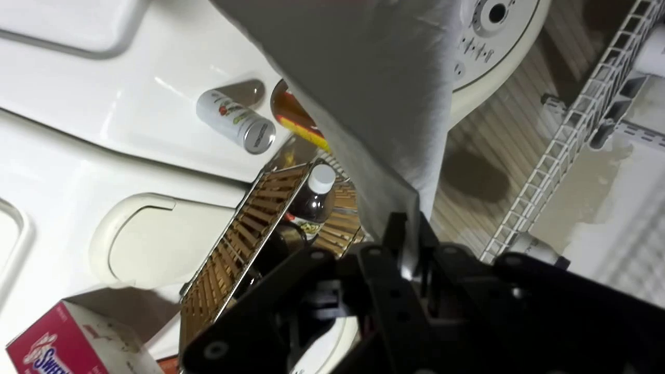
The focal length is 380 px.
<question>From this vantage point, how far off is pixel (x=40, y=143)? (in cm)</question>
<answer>35.2</answer>
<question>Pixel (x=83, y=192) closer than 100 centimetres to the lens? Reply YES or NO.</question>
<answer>YES.</answer>
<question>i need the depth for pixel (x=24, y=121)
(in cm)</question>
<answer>34.6</answer>
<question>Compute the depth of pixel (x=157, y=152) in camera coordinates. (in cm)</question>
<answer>42.1</answer>
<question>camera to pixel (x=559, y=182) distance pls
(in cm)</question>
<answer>83.6</answer>
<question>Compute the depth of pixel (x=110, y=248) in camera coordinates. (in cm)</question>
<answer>42.2</answer>
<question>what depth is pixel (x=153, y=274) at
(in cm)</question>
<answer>48.2</answer>
